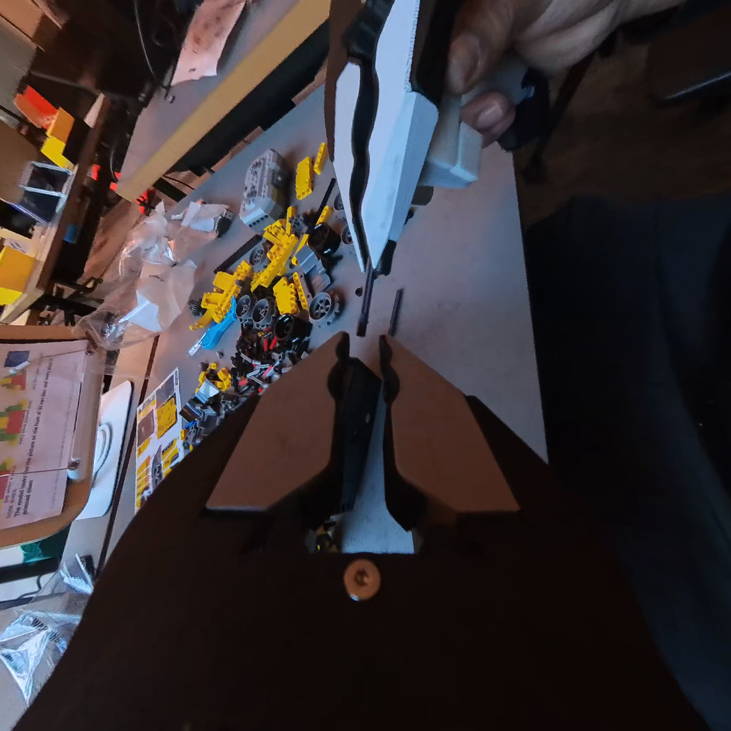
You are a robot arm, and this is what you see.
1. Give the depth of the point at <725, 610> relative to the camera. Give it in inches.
Around 7.4 in.
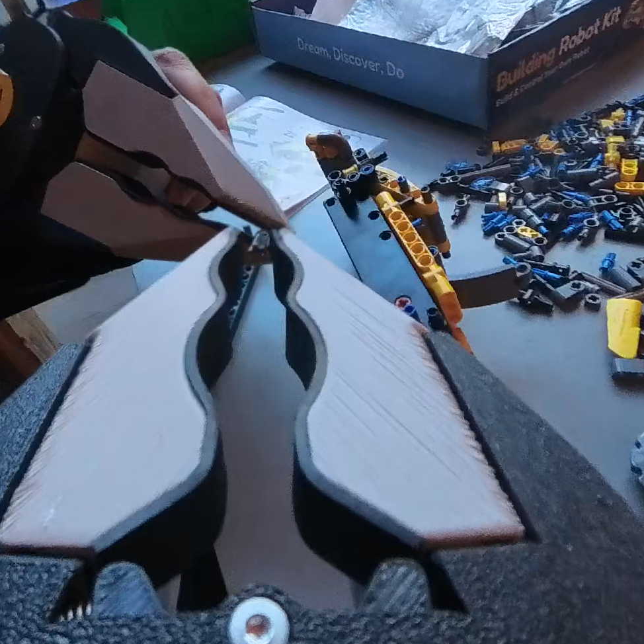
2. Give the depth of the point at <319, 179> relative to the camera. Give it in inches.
Around 16.5 in.
